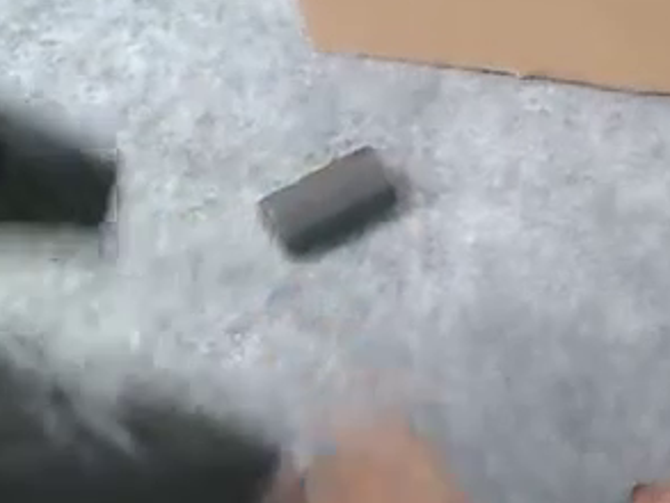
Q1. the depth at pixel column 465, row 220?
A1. about 0.283 meters

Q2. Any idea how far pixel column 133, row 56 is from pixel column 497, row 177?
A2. about 0.125 meters

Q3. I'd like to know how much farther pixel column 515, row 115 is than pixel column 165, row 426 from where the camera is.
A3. about 0.195 meters

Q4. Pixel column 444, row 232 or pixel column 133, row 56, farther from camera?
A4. pixel column 133, row 56

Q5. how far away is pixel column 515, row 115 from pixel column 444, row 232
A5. about 0.046 meters

